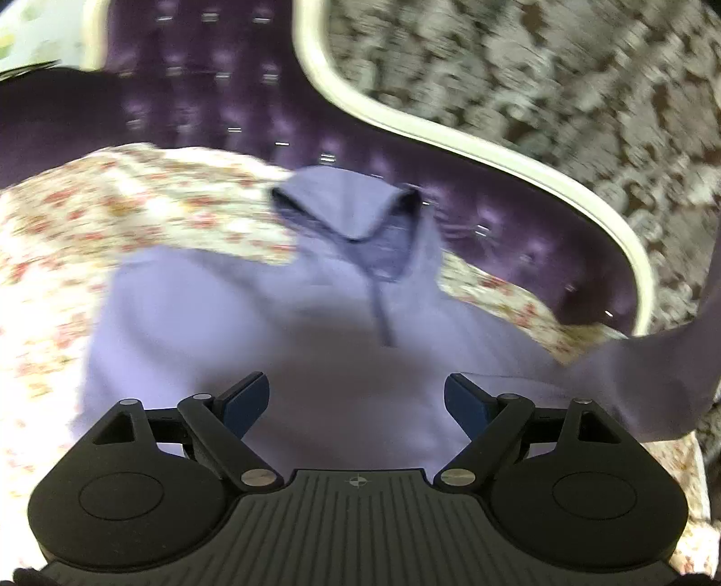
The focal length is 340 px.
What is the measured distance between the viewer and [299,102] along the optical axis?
50.9 centimetres

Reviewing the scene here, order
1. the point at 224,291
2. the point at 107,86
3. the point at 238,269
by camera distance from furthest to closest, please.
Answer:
the point at 107,86
the point at 238,269
the point at 224,291

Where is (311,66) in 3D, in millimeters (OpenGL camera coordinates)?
(-85, 396, -490)

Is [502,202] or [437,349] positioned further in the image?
[502,202]

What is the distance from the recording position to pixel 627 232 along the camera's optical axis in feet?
1.415

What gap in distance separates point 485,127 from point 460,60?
0.387 feet

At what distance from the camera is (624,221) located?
429mm

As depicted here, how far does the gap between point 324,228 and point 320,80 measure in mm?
317

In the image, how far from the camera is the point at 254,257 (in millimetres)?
345

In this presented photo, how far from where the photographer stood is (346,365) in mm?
242

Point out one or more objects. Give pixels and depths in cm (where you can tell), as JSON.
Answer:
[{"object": "flowered bedspread", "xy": [58, 252]}, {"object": "purple tufted headboard", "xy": [216, 103], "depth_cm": 50.5}, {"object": "lilac shirt", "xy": [253, 325], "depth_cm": 22.7}]

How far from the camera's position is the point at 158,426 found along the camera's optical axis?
79 mm

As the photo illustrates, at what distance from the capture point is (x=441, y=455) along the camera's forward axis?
0.211m

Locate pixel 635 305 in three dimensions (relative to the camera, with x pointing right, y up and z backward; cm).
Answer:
(49.2, -1.7, -45.7)

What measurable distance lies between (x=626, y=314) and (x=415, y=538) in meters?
0.623

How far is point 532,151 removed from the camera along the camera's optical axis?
0.476 m

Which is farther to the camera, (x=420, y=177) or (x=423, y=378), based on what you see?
(x=420, y=177)

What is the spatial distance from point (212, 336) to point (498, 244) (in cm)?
43.6
